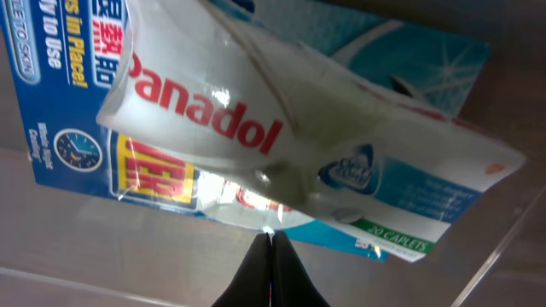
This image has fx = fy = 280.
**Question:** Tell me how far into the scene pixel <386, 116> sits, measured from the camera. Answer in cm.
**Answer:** approx. 7.6 centimeters

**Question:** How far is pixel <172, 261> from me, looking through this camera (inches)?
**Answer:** approx. 7.4 inches

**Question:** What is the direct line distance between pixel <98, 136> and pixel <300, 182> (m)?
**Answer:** approx. 0.095 meters

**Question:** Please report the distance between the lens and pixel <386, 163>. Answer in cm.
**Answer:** approx. 8.2 centimeters

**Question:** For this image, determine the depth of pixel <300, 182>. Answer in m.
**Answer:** approx. 0.087 meters

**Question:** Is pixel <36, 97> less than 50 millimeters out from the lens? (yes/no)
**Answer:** no

